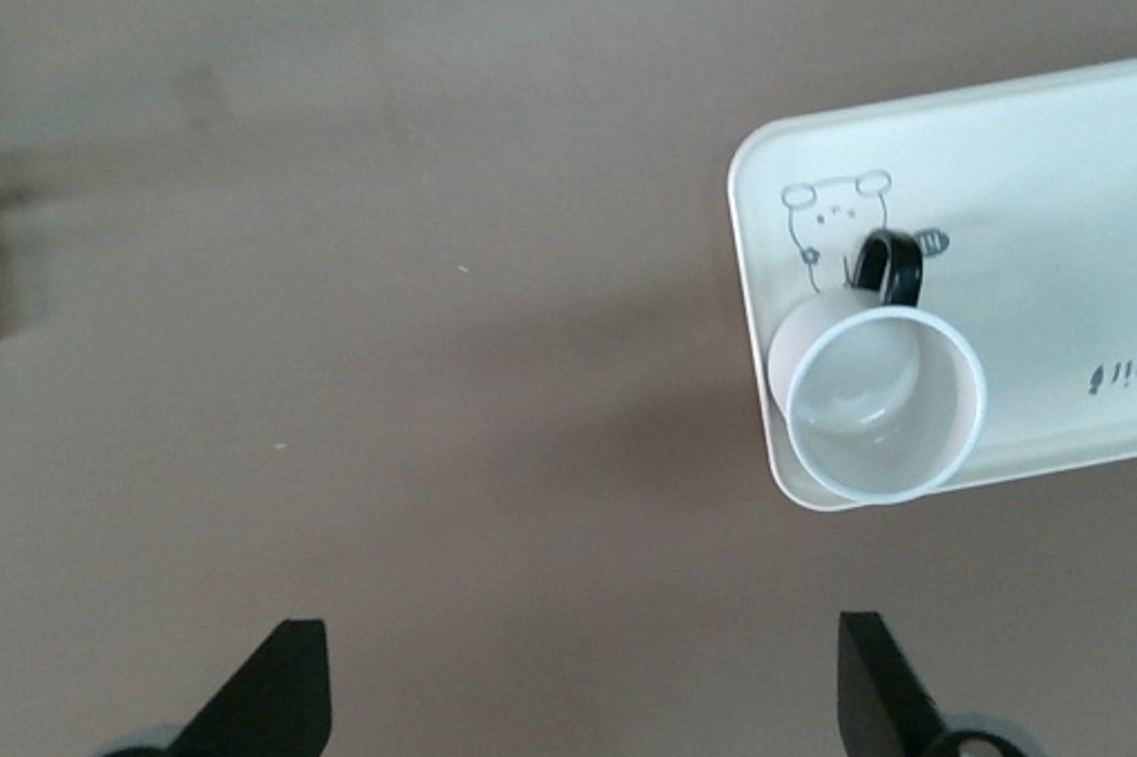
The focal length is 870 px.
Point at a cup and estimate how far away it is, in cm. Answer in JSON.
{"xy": [876, 382], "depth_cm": 49.1}
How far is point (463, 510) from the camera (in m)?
0.498
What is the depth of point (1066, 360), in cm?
49.2
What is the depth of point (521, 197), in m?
0.468
